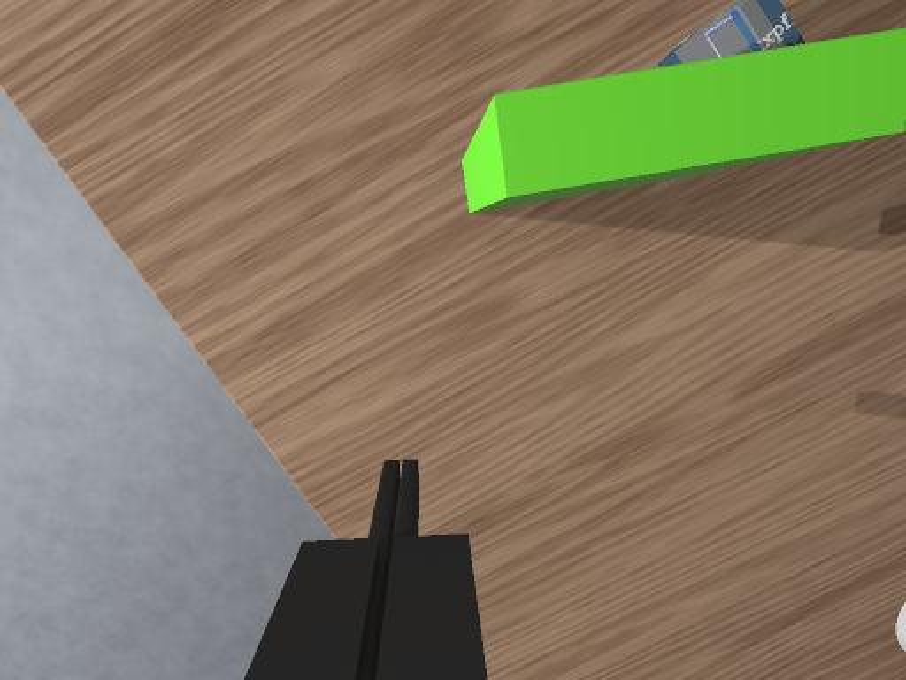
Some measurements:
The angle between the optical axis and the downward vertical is 14 degrees.
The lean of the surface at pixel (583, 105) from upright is 90 degrees.
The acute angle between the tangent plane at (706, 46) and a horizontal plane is 90 degrees.
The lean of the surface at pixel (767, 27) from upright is 90 degrees.
